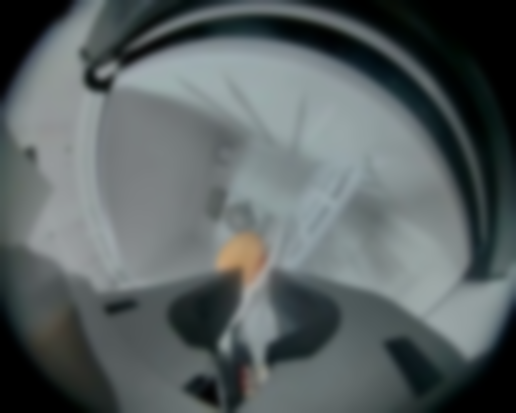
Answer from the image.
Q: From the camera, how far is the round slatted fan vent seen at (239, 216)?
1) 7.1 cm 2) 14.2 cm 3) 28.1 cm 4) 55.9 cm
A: 3) 28.1 cm
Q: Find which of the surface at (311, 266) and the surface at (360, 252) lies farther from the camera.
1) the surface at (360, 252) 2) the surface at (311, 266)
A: 2) the surface at (311, 266)
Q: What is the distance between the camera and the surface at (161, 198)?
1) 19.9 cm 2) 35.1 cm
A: 1) 19.9 cm
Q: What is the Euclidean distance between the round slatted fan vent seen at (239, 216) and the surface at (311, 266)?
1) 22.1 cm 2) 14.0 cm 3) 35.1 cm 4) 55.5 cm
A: 1) 22.1 cm
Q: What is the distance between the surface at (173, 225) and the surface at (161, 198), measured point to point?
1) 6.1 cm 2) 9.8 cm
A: 2) 9.8 cm
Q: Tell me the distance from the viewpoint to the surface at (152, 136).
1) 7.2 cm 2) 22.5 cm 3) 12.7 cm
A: 3) 12.7 cm
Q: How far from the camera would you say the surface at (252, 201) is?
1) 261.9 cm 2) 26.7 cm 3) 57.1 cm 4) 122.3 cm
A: 2) 26.7 cm
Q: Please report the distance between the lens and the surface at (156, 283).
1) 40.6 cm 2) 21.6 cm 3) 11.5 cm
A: 2) 21.6 cm
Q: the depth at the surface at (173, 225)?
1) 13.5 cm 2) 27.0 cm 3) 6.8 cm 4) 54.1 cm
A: 2) 27.0 cm
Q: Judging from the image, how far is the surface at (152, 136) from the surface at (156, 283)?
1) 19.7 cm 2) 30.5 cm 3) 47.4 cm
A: 2) 30.5 cm
